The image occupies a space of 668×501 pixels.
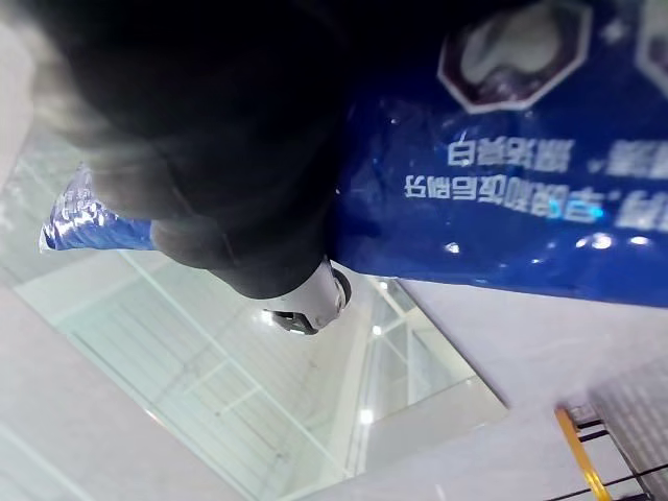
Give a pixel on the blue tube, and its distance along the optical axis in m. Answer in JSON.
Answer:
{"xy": [511, 157], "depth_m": 0.054}

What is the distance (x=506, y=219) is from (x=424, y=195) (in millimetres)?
16

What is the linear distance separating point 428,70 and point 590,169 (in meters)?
0.032

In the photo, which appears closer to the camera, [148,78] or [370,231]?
[148,78]

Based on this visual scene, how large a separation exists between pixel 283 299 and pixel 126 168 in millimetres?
44

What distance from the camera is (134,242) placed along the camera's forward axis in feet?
0.451

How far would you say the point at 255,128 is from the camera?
0.050 m

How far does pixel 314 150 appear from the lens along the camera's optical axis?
62 millimetres

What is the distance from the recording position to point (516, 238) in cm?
6.0

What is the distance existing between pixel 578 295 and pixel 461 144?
38 millimetres

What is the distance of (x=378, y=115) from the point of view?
2.53 inches

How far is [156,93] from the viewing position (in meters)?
0.040

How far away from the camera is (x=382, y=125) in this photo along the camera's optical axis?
6.4 centimetres

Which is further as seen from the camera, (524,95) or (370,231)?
(370,231)

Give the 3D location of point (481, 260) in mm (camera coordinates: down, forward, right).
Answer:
(0, 64, 32)

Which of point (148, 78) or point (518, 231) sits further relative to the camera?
point (518, 231)

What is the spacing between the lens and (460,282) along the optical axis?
7.0 cm

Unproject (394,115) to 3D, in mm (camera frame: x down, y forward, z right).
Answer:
(-29, 63, 14)
